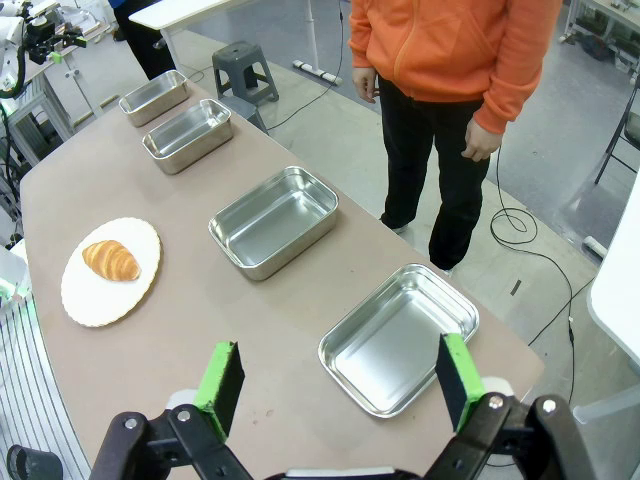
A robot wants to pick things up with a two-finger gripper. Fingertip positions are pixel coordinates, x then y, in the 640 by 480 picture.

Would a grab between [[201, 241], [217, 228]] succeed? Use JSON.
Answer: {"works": false, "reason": "finger_hits_object"}

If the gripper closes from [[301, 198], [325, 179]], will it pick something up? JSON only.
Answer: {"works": true}

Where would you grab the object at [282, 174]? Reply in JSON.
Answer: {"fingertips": [[317, 213], [349, 205]]}

